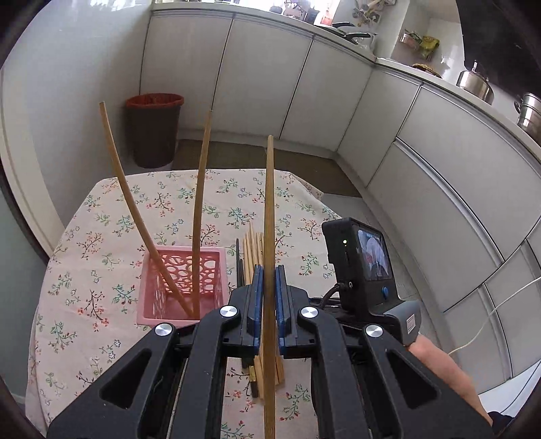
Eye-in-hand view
Tell me which of the point at 382,128 and the point at 118,189 sits nearer to the lens. -> The point at 118,189
Camera distance of the point at 250,322 (centimeters)? Roughly is fine. -> 7 centimeters
What depth does the camera see the point at 130,186 at (centimeters)? Roughly is fine. -> 34 centimeters
In this picture, how far from the camera is the point at 187,205 (centimeters)? Roughly is fine. -> 35 centimeters
